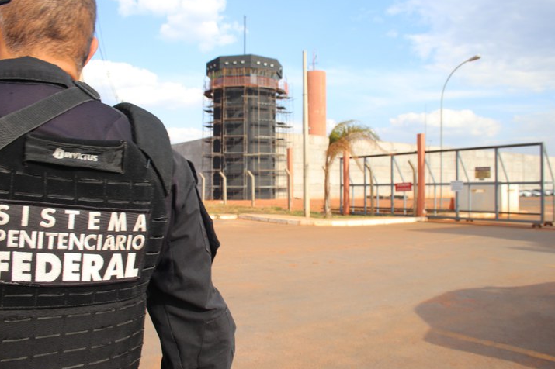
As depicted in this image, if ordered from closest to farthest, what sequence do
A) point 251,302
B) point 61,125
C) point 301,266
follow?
point 61,125 < point 251,302 < point 301,266

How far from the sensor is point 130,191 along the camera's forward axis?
3.63 ft

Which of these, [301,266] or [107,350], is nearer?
[107,350]

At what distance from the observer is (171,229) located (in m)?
1.20

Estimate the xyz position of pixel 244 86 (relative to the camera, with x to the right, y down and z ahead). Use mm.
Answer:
(-2643, -7766, 37347)

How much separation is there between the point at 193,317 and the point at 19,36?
32.3 inches

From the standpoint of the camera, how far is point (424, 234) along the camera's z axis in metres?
12.3

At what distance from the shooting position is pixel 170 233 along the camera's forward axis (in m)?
1.20

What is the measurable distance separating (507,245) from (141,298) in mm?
10368

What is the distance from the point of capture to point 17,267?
98cm

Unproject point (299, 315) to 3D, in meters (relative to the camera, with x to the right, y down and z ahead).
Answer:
(0.21, 1.25, 4.47)

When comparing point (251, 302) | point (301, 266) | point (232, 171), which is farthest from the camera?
point (232, 171)

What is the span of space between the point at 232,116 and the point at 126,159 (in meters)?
37.4

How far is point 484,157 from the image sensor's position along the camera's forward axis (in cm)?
4830

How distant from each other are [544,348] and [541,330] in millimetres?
477

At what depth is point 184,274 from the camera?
1.19 metres

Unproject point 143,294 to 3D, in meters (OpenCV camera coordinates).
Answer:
(-0.33, 0.27, 1.18)

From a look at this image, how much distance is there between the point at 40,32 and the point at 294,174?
3763 centimetres

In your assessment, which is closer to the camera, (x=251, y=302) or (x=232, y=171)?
(x=251, y=302)

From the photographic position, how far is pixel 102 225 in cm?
108

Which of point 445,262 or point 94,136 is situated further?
point 445,262

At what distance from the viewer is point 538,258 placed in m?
8.05

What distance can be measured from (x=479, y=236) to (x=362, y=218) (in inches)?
221
